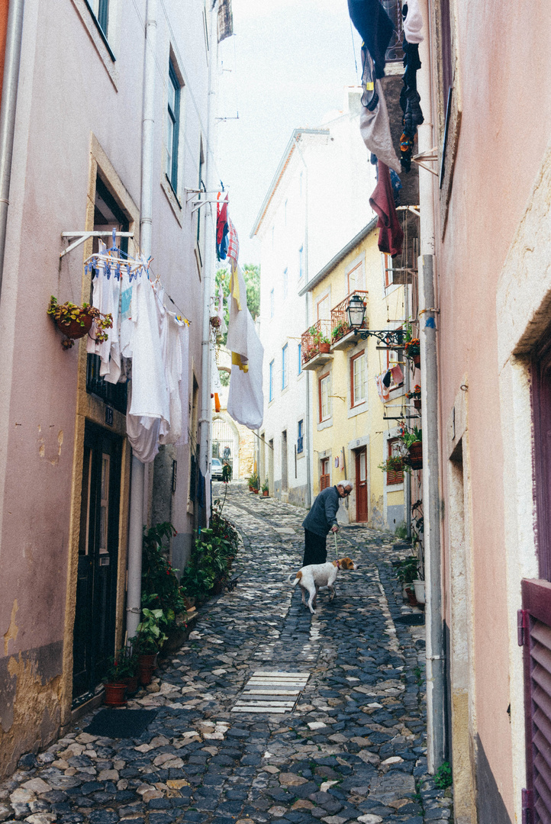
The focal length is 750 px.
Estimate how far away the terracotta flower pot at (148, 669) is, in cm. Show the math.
Endpoints: (143, 654), (145, 685)
Actual span ≈ 29.0 cm
Span in pixels = √((145 − 143)² + (685 − 654)²) = 31 px
Depth = focal length × actual span ÷ span in pixels = 750 × 29.0 ÷ 31 = 701.6 cm
